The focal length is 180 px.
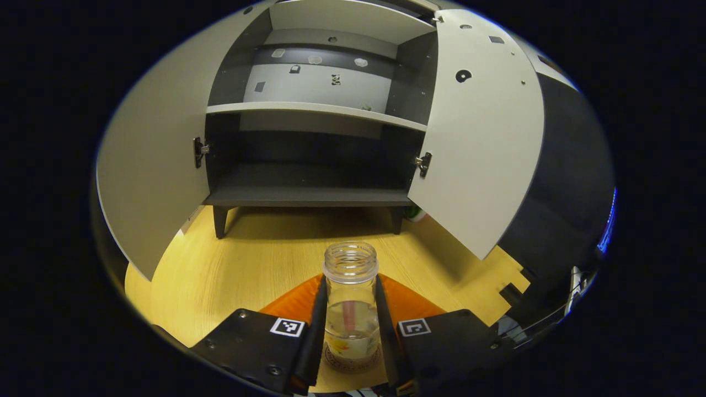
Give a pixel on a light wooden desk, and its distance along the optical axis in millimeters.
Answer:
[248,264], 270 millimeters

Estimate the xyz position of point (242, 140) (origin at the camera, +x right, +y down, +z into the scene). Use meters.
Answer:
(-0.338, -0.212, 0.441)

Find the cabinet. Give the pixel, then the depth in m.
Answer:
(309, 193), 0.339 m

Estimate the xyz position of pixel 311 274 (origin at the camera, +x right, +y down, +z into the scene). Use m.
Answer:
(-0.072, 0.148, 0.285)

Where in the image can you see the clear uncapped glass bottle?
(351,300)

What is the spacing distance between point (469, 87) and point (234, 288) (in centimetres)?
56.8

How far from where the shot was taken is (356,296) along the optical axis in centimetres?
11.6

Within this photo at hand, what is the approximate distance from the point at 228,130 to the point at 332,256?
42.8 centimetres

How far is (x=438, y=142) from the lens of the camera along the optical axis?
28.7cm

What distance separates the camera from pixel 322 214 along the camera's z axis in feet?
1.505

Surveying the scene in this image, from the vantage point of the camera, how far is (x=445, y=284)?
28.9 cm

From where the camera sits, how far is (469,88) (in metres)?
0.195

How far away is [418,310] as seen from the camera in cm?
8.4

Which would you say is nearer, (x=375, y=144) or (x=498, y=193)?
(x=498, y=193)

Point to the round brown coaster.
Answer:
(351, 361)

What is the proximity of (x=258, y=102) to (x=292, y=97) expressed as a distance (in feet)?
0.932

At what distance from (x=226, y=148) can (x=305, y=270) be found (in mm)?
374

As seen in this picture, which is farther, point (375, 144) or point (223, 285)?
point (375, 144)

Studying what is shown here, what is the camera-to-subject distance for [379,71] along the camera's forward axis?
1.468ft

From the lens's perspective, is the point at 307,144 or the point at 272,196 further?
the point at 307,144

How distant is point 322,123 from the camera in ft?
1.635
